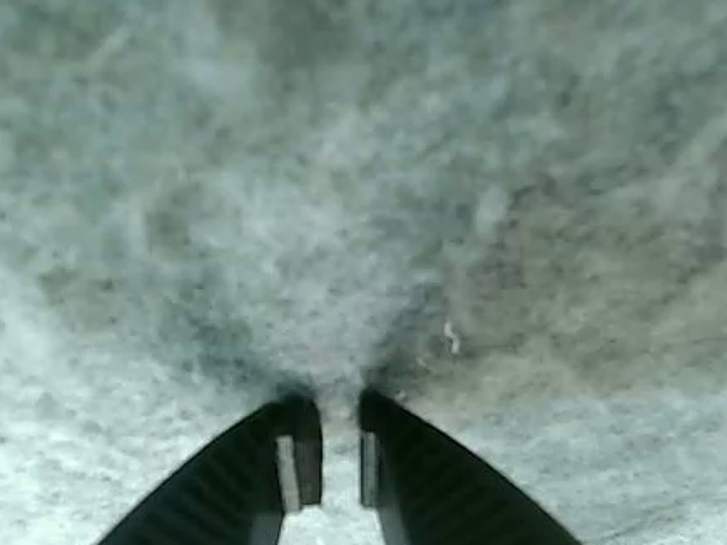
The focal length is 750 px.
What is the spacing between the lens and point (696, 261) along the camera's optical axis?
11.5 centimetres

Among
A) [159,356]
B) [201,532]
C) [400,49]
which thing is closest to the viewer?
[400,49]

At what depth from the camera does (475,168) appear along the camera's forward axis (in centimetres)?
9.4

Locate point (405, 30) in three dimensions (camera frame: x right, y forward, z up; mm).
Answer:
(4, 77, 24)

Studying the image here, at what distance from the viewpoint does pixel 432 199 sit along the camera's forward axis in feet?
0.32

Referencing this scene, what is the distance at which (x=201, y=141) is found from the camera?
8.6 cm

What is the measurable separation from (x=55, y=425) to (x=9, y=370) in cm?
2.1

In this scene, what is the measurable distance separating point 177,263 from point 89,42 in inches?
1.38

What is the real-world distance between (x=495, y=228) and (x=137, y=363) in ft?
0.20

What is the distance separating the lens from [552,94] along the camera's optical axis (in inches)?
3.36

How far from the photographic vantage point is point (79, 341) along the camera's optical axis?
115 mm

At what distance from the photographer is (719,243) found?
112 millimetres

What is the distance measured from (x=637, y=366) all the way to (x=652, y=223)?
0.04 m

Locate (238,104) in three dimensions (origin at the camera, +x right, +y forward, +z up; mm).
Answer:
(-13, 82, 18)

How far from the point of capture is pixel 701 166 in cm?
9.8

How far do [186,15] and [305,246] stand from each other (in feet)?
0.12

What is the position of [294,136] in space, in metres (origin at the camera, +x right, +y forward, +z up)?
(-0.008, 0.086, 0.015)

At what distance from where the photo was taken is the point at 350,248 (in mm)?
104

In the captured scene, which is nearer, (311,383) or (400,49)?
(400,49)

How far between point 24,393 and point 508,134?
0.293ft

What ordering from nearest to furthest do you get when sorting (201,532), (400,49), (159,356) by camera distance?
1. (400,49)
2. (201,532)
3. (159,356)

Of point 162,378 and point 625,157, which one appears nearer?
point 625,157

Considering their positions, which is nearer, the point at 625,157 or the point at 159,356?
the point at 625,157
